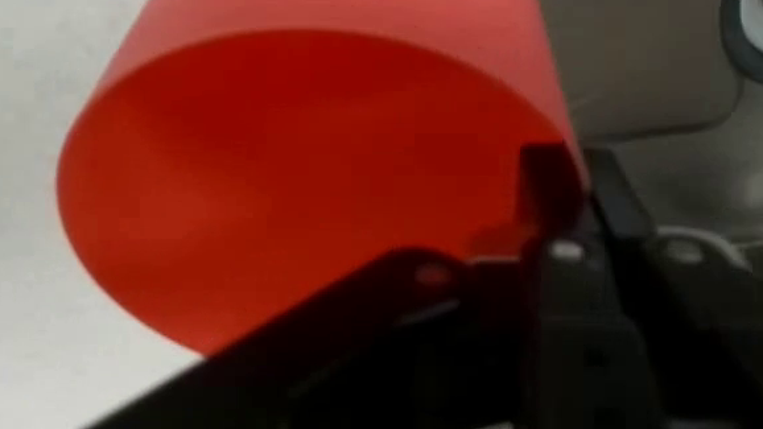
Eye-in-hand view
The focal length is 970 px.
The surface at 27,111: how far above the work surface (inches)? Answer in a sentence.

It's 0.0 in up.

